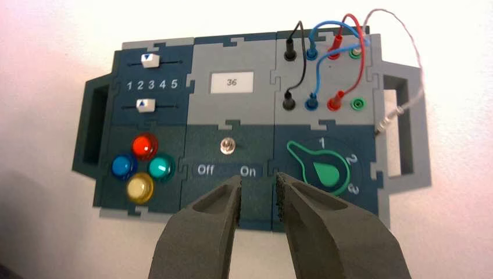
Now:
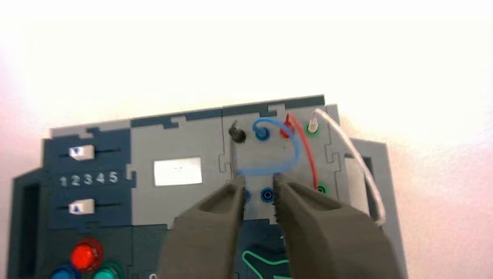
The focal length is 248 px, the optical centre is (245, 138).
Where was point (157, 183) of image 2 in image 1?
[212, 91]
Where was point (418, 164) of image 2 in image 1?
[448, 100]
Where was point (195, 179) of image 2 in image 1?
[246, 89]
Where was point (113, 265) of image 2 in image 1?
[166, 156]
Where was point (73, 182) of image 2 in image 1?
[139, 87]
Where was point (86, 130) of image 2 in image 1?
[154, 45]
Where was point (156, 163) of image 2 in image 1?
[213, 74]
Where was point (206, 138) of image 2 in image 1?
[260, 56]
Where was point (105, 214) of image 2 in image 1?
[163, 114]
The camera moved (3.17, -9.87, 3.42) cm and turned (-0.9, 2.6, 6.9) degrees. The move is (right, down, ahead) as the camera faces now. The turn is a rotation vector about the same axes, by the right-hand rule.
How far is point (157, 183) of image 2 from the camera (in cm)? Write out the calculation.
In image 1: (212, 91)
Lens distortion: small
Corrected for the turn = (212, 91) rotated by (0.9, -2.6, -6.9) degrees = (195, 92)
Parallax in y = 92 - 183 = -91 px
Pixels from centre = 92 - 138 = -46 px
Depth = (focal length · move down - pixels from centre · move ahead) / parallax = (248 · (-9.87) - (-46) · 3.42) / (-91) = (-2447.76 - (-157.32)) / (-91) = -2290.44 / (-91) = 25.2 cm
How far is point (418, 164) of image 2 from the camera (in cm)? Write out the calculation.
In image 1: (448, 100)
Lens distortion: small
Corrected for the turn = (448, 100) rotated by (0.9, -2.6, -6.9) degrees = (425, 75)
Parallax in y = 75 - 164 = -89 px
Pixels from centre = 75 - 138 = -63 px
Depth = (focal length · move down - pixels from centre · move ahead) / parallax = (248 · (-9.87) - (-63) · 3.42) / (-89) = (-2447.76 - (-215.46)) / (-89) = -2232.3 / (-89) = 25.1 cm
